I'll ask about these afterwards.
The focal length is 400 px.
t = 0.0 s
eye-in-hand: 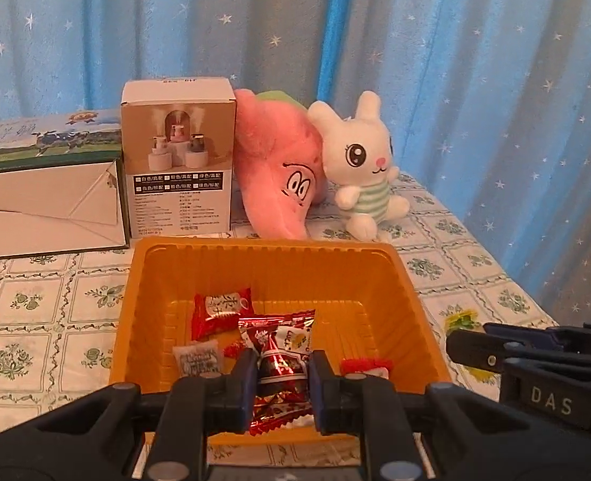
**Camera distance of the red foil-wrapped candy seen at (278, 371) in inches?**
5.6 in

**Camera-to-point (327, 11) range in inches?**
22.5 in

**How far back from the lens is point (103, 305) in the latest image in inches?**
15.4 in

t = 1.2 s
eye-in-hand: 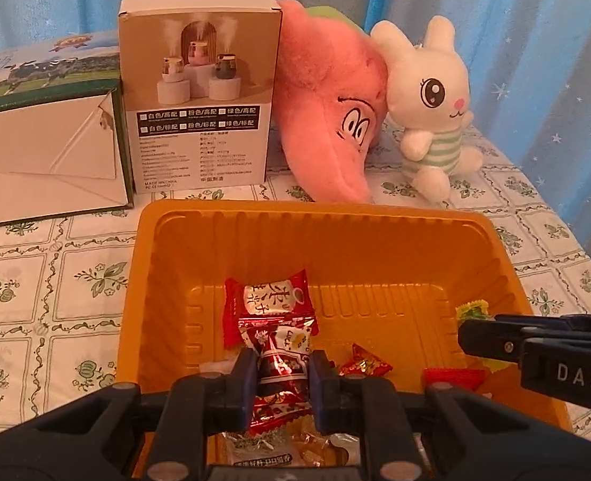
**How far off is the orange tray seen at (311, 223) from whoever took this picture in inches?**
11.1 in

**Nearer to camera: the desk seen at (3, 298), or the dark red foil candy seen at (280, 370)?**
the dark red foil candy

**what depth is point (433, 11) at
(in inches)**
19.1 in

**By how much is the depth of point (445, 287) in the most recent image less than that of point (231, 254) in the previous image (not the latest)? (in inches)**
2.6 in

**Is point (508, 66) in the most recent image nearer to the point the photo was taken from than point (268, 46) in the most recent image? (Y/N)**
N

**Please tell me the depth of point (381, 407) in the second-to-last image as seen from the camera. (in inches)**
3.2 in

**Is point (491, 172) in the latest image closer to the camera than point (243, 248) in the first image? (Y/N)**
N

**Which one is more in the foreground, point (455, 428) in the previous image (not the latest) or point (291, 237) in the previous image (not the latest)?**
point (455, 428) in the previous image (not the latest)

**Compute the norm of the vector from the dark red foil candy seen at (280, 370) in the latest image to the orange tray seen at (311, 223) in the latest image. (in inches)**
6.1 in

